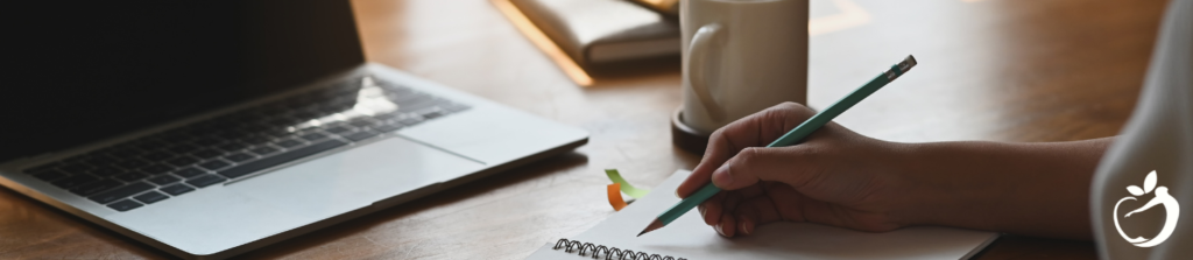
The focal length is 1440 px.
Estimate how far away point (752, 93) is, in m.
0.802
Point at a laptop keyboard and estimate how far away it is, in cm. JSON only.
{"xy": [242, 145], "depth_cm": 84.6}
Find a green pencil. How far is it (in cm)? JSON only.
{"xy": [791, 139], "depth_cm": 68.9}
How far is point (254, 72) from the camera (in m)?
0.969
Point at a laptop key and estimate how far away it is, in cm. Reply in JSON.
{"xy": [281, 159], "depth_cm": 81.5}
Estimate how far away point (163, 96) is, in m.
0.912
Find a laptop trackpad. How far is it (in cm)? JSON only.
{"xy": [354, 177], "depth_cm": 77.7}
